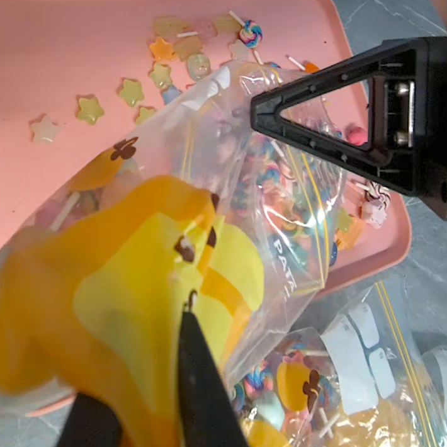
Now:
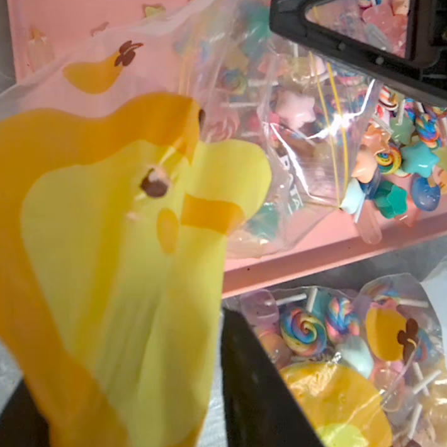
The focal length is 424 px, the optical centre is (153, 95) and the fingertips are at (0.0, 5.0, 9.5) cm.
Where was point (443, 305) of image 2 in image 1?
[339, 355]
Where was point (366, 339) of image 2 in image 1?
[277, 392]
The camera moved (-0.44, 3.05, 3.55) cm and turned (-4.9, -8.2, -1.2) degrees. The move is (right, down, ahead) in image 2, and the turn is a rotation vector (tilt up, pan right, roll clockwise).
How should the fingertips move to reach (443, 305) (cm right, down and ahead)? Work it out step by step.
Same point in image 1: (339, 355)
Lens distortion: small
With the camera's turn undone = (339, 355) rotated by (4.9, 8.2, 1.2) degrees = (400, 329)
Parallax in x = 400 - 443 = -43 px
Pixels from centre = 400 - 153 = 247 px
Depth = (focal length * move right - pixels from centre * move ahead) / parallax = (424 * (-0.44) - 247 * 3.55) / (-43) = (-186.56 - 876.85) / (-43) = -1063.41 / (-43) = 24.7 cm
Right of the camera ~ 17.0 cm
Down from the camera ~ 11.5 cm
Offset = (right, down, depth) - fingertips = (17.0, 11.5, 24.7) - (0.0, 5.0, 9.5) = (17.0, 6.5, 15.2) cm
Is that point where the fingertips would close? no
